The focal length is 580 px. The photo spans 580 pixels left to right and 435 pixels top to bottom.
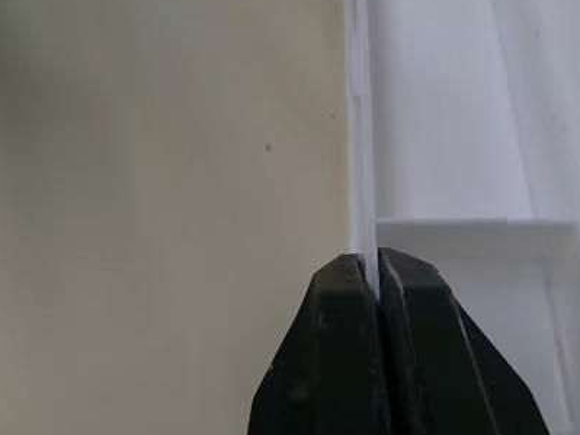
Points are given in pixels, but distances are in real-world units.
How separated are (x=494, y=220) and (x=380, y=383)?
6.9cm

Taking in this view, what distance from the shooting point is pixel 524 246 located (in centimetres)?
11.8

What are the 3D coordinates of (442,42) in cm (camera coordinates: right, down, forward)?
(3.8, -4.4, 14.1)

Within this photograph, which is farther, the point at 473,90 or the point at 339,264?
the point at 473,90

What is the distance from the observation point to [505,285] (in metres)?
0.115

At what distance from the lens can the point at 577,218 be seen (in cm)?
12.0

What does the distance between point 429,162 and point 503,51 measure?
1.54 inches

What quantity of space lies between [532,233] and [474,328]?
5.8 cm

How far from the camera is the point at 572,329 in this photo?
11.0 cm

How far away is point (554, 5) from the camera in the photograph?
0.479 ft

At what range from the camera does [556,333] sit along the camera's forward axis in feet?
0.361

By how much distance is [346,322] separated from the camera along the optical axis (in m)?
0.071

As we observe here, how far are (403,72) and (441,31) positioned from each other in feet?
0.056

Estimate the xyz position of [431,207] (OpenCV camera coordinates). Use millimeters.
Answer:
(31, -2, 122)

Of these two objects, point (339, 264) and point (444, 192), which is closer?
point (339, 264)

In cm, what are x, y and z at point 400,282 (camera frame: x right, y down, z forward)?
(1.5, 0.9, 7.7)

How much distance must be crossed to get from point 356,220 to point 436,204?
0.018 m

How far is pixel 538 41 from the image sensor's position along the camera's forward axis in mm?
141

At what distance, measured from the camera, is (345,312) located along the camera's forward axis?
0.072 m

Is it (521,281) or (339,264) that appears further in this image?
(521,281)

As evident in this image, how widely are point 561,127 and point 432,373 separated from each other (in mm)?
90
